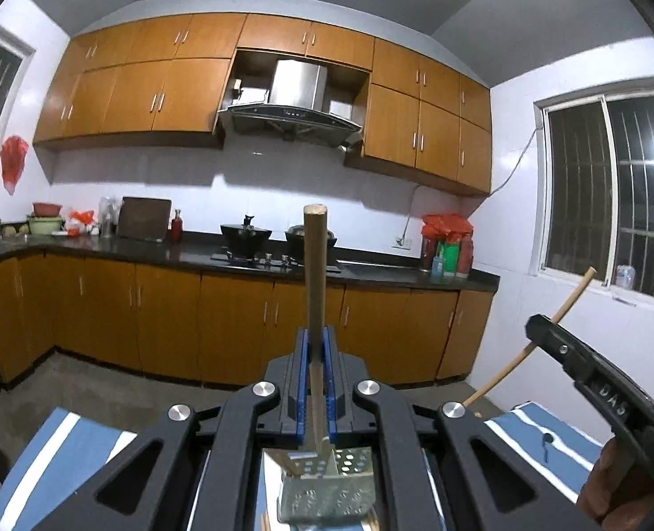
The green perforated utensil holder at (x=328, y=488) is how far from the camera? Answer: 24 centimetres
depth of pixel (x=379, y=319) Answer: 156 centimetres
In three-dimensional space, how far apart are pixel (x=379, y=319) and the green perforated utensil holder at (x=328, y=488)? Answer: 136 centimetres
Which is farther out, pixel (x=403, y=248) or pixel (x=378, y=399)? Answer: Pixel (x=403, y=248)
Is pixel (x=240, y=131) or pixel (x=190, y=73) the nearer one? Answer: Pixel (x=190, y=73)
